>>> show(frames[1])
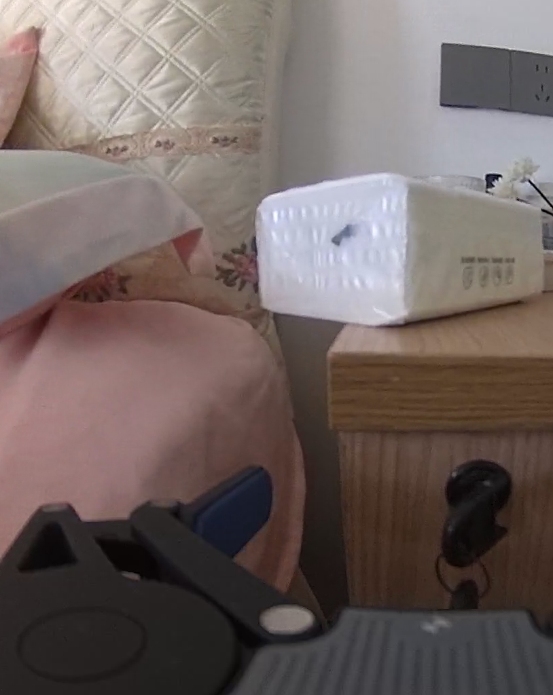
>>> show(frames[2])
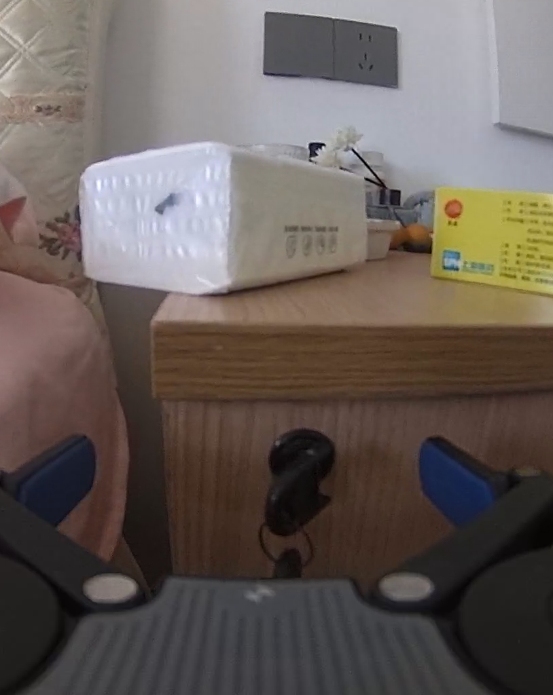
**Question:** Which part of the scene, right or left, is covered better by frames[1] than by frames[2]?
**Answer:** left

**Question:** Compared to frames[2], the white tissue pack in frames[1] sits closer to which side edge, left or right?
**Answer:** right

